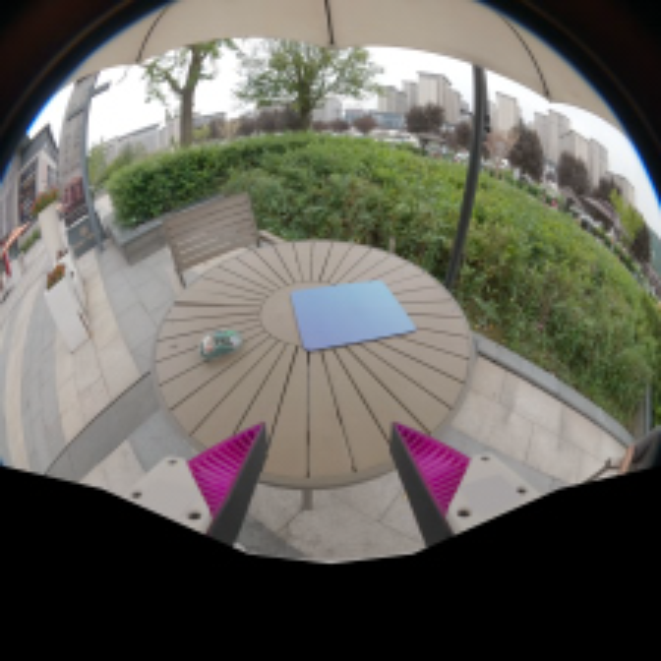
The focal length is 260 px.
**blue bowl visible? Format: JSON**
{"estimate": false}

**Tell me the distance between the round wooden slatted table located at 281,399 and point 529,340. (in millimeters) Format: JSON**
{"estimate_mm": 1821}

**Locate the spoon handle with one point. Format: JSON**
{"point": null}

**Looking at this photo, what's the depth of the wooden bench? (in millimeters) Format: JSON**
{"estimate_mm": 1123}

